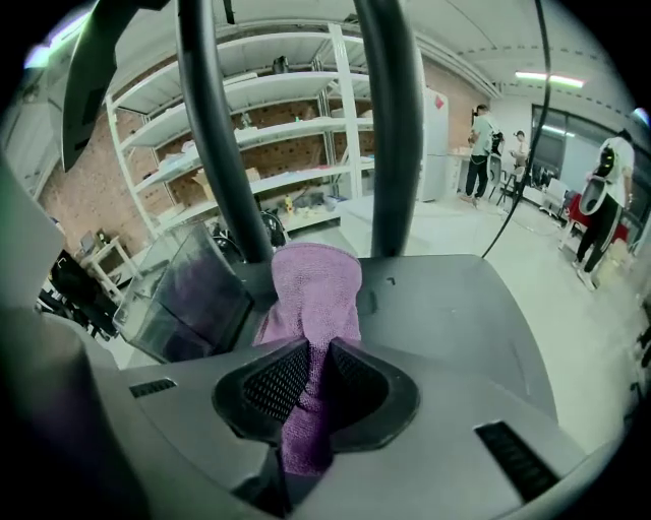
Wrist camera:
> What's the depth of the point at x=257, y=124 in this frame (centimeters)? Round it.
130 centimetres
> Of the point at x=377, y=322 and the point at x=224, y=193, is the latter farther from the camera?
yes
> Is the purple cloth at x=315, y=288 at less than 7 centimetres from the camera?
no
